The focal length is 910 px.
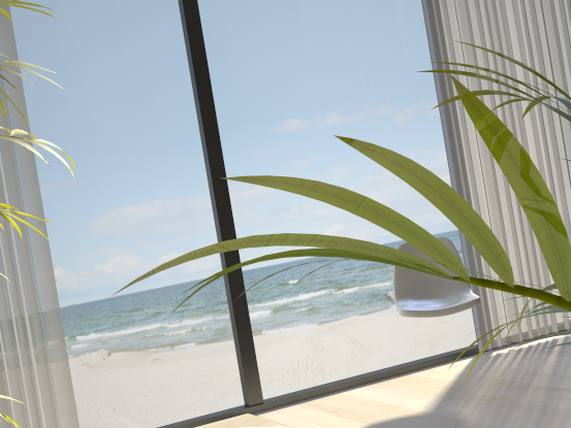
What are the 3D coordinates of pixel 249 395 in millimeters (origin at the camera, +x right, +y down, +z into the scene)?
(-169, 852, 4288)

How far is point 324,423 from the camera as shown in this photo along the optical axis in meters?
3.84

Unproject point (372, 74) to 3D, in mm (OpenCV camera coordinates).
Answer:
(1457, -2340, 15316)

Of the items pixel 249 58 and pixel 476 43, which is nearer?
pixel 476 43

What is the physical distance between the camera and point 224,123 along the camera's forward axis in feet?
49.0

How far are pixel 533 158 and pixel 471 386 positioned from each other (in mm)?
1495

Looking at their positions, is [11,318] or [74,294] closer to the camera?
[11,318]

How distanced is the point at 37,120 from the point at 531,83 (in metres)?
10.5

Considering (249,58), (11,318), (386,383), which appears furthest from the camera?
(249,58)

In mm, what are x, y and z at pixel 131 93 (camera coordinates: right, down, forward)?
(-2435, -1914, 14605)

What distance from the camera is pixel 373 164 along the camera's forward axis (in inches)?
602

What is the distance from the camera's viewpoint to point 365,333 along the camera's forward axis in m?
15.2

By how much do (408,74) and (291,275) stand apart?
392 centimetres

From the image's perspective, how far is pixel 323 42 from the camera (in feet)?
50.0

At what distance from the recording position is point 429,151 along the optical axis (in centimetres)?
1537

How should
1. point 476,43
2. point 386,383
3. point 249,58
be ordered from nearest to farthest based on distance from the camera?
point 386,383, point 476,43, point 249,58

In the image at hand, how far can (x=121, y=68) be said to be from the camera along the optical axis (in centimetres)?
1458

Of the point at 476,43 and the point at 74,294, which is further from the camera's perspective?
the point at 74,294

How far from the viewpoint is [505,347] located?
4.91 meters

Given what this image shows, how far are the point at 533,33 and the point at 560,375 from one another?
2.02m

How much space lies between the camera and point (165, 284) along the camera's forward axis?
14593 millimetres

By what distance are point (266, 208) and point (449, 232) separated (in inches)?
123

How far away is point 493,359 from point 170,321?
10.4 m
